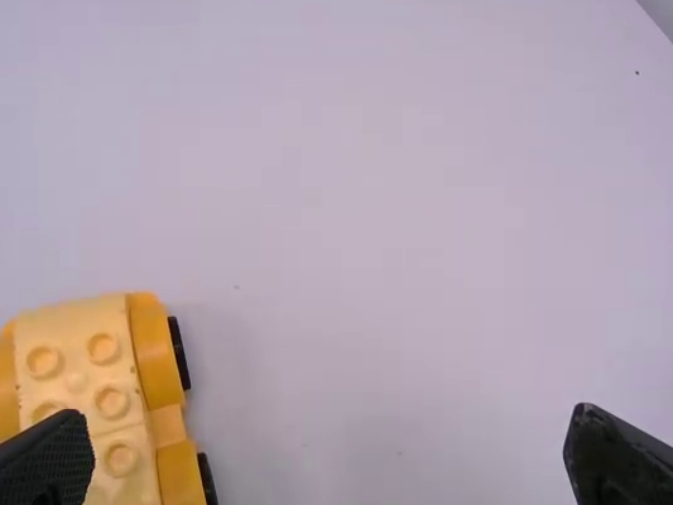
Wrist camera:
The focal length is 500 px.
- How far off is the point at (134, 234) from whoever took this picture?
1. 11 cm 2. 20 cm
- 2
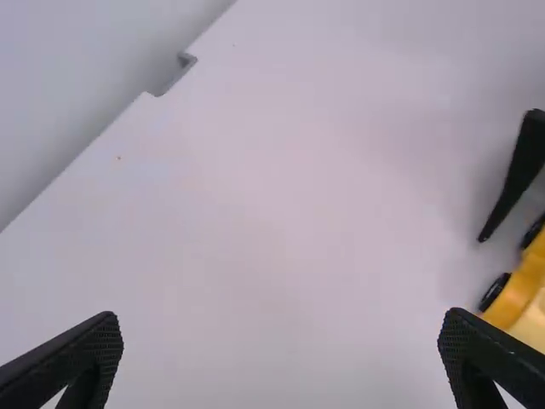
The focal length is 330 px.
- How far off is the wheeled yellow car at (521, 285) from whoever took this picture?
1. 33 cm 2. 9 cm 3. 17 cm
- 3
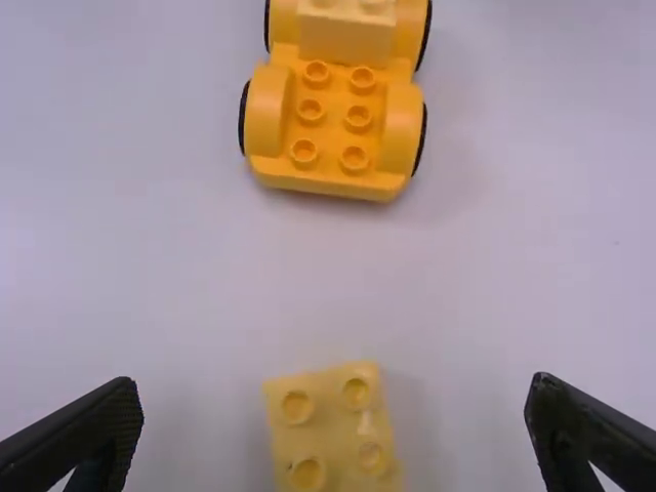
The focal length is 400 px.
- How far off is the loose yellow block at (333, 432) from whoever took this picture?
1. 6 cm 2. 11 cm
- 2
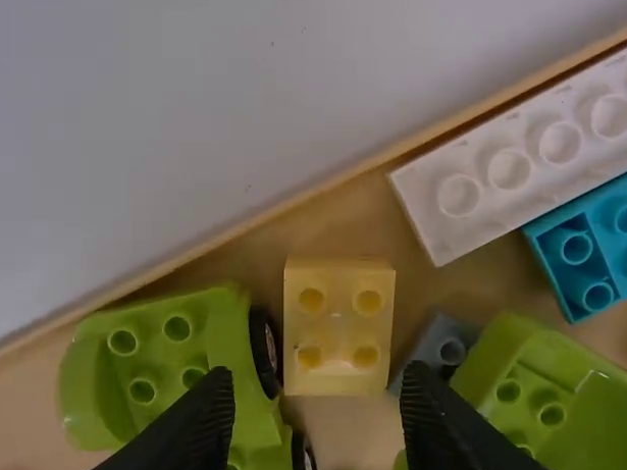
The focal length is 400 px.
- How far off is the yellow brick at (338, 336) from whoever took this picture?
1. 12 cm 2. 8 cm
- 1
